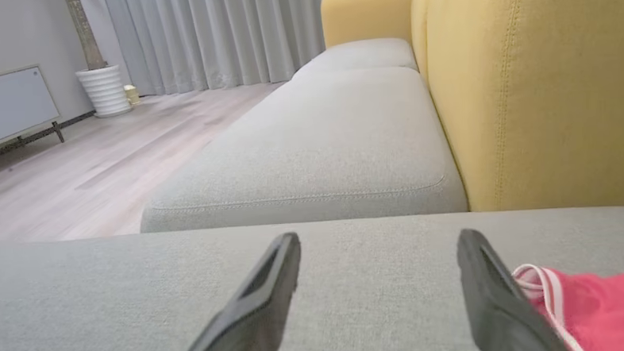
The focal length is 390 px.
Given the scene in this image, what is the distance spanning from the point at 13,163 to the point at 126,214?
1509 mm

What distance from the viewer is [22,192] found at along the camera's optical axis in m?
2.029

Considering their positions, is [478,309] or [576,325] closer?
[478,309]

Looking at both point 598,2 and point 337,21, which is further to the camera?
point 337,21

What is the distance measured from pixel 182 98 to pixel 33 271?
11.514 feet

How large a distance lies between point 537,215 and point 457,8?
1.617 ft

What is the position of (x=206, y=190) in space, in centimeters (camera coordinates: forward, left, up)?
(69.3, 17.4, -2.8)

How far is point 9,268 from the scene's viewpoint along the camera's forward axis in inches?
19.50

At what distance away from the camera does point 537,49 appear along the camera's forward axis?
0.435 m

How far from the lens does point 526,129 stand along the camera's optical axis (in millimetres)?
472

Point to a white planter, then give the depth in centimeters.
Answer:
[102, 90], 346.0 centimeters

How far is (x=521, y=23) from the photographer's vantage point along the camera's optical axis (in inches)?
17.33

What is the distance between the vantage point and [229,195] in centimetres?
66.9

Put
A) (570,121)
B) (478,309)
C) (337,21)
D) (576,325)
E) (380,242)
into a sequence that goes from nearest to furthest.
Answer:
(478,309) < (576,325) < (380,242) < (570,121) < (337,21)

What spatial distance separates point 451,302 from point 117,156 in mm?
2335

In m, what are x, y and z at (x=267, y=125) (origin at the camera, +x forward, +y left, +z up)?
(0.921, 0.098, 0.111)

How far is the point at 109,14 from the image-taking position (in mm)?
3991

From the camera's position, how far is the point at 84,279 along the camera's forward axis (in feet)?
1.408
